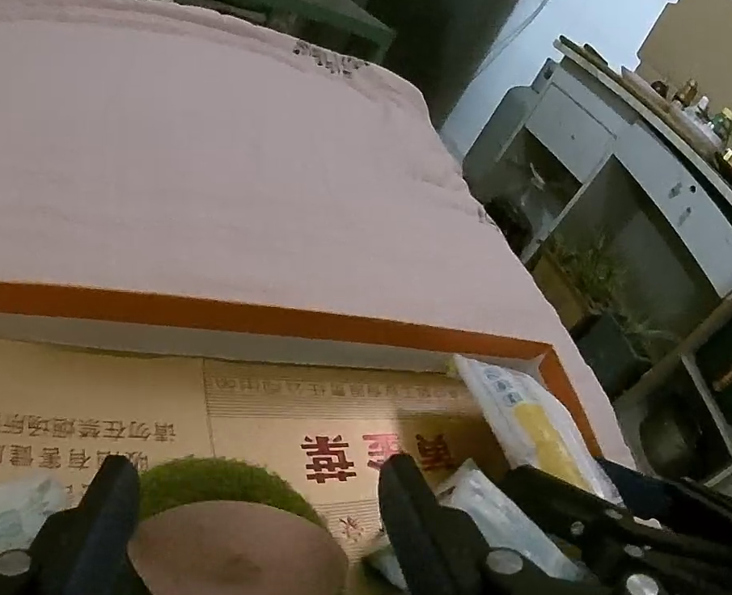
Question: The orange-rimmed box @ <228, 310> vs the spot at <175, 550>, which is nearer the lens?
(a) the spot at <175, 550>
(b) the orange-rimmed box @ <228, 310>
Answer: (a)

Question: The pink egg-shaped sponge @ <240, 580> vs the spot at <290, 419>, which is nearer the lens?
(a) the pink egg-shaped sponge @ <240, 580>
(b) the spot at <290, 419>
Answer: (a)

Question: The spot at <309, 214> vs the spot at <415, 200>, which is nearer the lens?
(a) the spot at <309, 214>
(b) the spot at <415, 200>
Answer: (a)

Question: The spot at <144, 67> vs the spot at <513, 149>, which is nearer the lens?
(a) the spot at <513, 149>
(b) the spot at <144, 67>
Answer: (b)

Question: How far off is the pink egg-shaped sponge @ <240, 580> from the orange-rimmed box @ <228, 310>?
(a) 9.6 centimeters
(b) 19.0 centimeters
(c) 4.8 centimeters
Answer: (a)

